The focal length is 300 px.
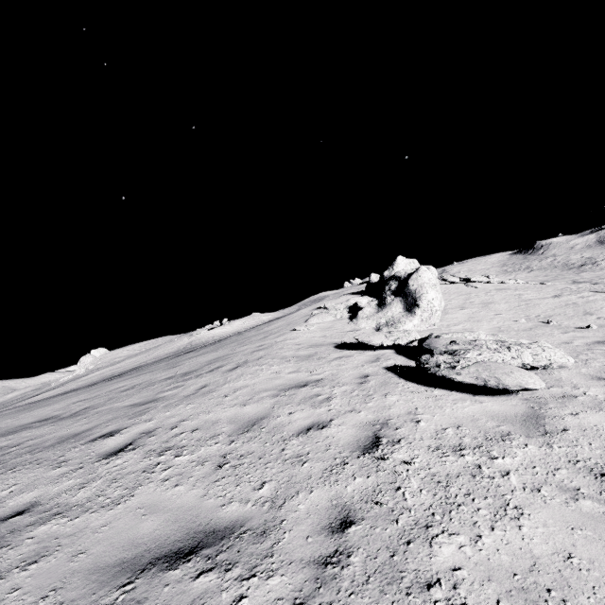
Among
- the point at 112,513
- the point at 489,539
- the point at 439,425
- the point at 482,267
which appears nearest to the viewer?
the point at 489,539

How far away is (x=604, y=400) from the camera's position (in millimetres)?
4621

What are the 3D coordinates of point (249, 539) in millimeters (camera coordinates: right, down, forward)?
(-471, 2089, 2668)

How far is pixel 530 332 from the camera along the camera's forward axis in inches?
407

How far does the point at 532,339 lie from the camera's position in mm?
9172

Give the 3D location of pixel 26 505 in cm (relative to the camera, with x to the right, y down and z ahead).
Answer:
(-362, 266, 397)

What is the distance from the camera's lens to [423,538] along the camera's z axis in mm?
2387

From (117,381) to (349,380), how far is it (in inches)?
449

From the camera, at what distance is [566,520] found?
2430 mm

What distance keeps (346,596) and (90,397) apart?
1149cm

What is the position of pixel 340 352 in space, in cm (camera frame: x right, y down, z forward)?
(119, 154, 941)

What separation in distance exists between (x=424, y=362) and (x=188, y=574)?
16.4 ft

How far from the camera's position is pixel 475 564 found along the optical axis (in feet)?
6.94

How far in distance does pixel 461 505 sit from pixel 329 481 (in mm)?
1289

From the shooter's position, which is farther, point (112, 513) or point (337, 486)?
point (112, 513)

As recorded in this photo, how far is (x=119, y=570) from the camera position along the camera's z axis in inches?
100

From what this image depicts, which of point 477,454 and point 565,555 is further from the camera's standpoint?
point 477,454

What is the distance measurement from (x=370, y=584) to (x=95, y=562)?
241 cm

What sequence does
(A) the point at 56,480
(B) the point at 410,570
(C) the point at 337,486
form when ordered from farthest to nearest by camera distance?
(A) the point at 56,480 → (C) the point at 337,486 → (B) the point at 410,570

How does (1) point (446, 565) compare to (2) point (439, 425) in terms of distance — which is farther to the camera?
(2) point (439, 425)

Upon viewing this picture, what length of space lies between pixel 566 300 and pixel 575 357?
9.89 meters

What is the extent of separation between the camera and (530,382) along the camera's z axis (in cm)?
456

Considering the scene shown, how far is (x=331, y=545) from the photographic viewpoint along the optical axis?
244 cm
